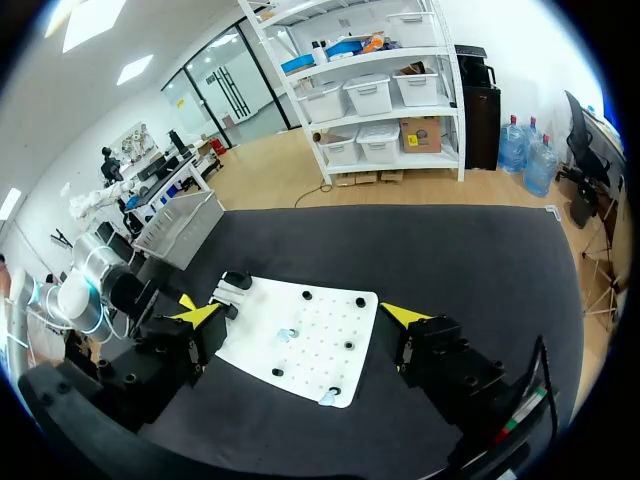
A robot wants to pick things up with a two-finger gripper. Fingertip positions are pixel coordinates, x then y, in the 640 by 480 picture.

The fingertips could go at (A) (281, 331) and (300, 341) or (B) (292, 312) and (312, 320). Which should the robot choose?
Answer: A

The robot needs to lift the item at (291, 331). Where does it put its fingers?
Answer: [[286, 317], [293, 357]]

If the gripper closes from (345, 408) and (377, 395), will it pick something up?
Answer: No

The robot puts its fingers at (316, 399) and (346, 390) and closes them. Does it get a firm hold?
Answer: Yes

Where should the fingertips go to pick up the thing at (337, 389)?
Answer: [[318, 391], [348, 398]]

